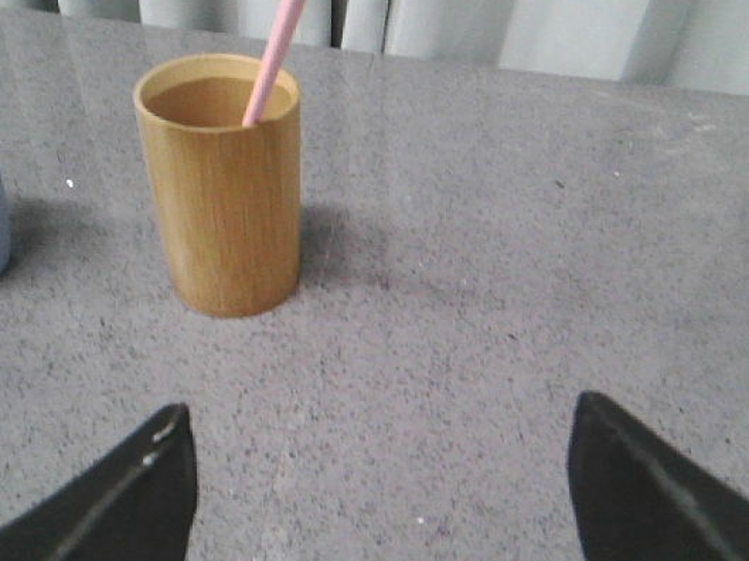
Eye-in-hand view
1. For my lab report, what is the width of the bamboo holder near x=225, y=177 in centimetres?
7.6cm.
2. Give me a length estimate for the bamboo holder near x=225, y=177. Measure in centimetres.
14.6cm.
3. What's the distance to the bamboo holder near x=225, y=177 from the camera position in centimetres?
34.2cm.
